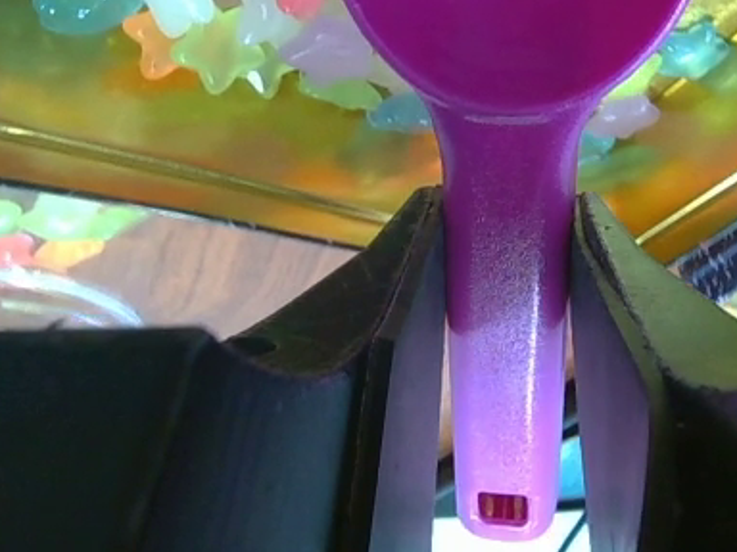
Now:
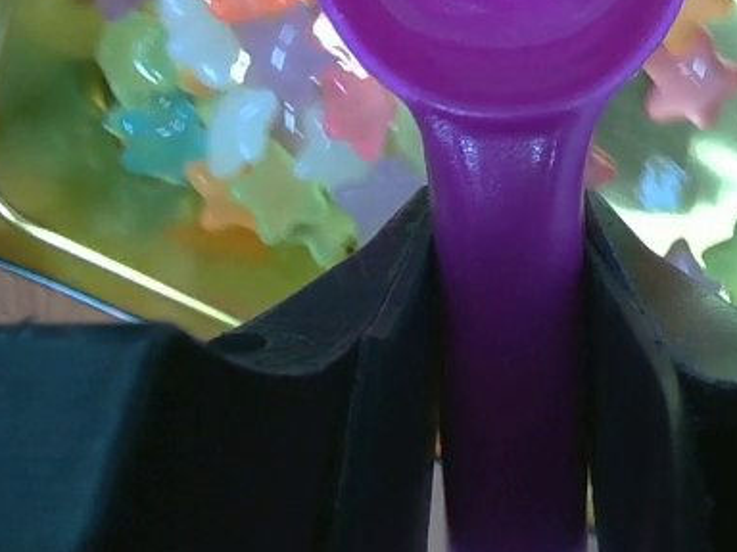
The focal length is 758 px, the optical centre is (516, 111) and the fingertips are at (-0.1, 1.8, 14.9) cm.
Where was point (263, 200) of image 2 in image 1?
[209, 58]
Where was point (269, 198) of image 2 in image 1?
[215, 56]
